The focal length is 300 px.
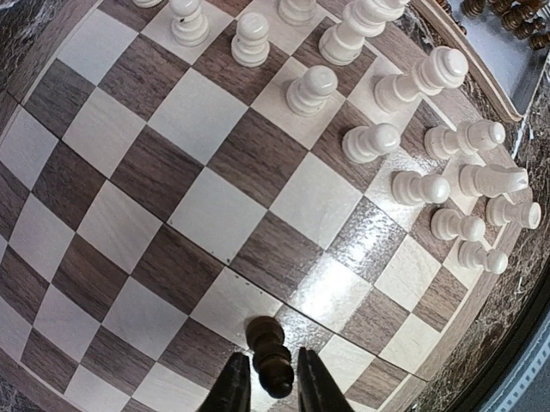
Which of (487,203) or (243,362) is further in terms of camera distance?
(487,203)

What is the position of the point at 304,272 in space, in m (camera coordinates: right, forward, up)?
(0.016, 0.123, -0.028)

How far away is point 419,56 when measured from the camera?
123 mm

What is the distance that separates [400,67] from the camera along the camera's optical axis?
0.402ft

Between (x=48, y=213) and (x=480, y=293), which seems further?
(x=480, y=293)

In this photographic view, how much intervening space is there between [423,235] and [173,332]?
0.125 m

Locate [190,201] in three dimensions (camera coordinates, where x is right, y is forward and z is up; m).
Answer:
(-0.031, 0.115, 0.002)

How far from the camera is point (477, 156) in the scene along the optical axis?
13.2 cm

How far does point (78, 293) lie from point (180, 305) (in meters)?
0.049

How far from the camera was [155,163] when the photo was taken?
11.1 centimetres

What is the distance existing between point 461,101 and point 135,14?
0.557 feet

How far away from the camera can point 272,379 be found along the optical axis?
0.275 ft

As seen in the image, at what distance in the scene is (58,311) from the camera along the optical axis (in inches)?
4.26

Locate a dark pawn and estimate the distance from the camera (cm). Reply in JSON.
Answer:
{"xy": [270, 354], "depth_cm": 9.5}

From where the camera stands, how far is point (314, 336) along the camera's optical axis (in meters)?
0.126

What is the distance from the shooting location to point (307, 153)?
0.392ft

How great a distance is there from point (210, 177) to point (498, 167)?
0.431ft

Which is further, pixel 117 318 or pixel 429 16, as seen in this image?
pixel 429 16
